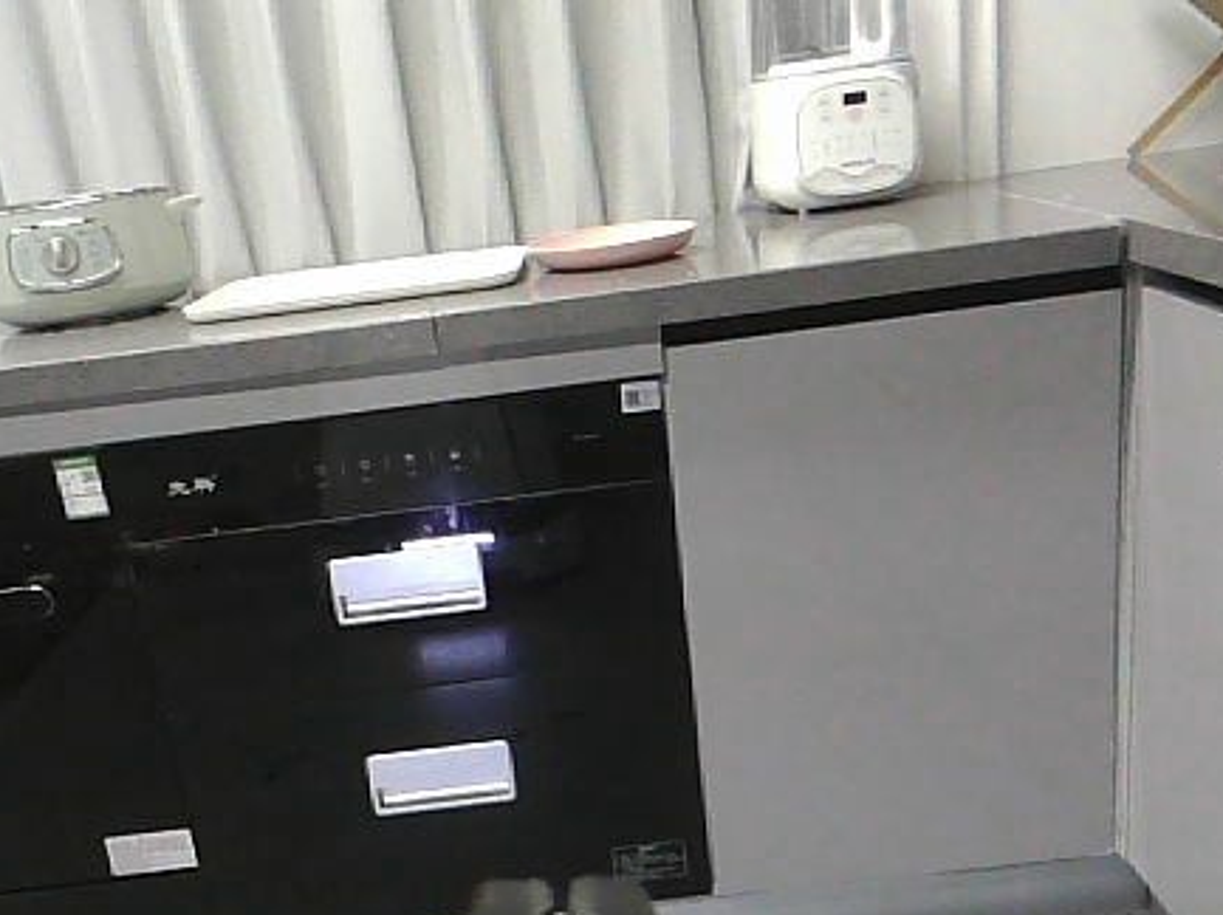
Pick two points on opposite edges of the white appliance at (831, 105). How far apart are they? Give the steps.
True size ≈ 20.6 cm
Edge pixels: (752, 105), (916, 105)
Apparent size = 916 − 752 = 164 px
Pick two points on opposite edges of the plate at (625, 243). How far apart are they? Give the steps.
True size ≈ 19.0 cm
Edge pixels: (529, 255), (686, 237)
Apparent size = √((686 − 529)² + (255 − 237)²) = 158 px
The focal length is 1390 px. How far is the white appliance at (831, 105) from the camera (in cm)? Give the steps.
Distance = focal length × true size ÷ apparent size = 1390 × 20.6 ÷ 164 = 174.6 cm
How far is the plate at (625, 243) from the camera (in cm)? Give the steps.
Distance = focal length × true size ÷ apparent size = 1390 × 19.0 ÷ 158 = 167.2 cm
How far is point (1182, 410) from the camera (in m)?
1.343
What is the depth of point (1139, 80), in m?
1.923
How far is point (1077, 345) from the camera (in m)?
1.435
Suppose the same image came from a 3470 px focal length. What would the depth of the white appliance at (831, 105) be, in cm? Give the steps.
Distance = focal length × true size ÷ apparent size = 3470 × 20.6 ÷ 164 = 435.9 cm
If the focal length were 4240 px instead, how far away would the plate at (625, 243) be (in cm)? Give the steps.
Distance = focal length × true size ÷ apparent size = 4240 × 19.0 ÷ 158 = 509.9 cm
